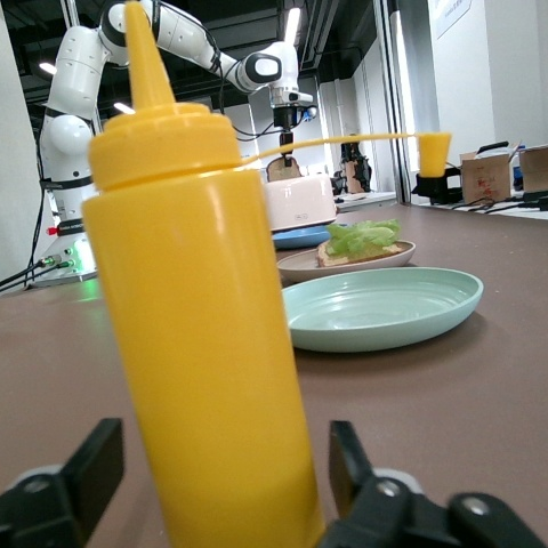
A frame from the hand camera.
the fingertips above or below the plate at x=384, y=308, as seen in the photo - Below.
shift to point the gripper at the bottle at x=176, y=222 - Left by 0.7 centimetres, up by 7.9 centimetres.
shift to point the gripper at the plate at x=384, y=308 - Right by 13.0 centimetres, up by 0.0 centimetres.
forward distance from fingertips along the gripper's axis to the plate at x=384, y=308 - 24.7 centimetres.
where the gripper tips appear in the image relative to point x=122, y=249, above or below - Below.
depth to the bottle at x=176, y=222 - 9.2 centimetres.
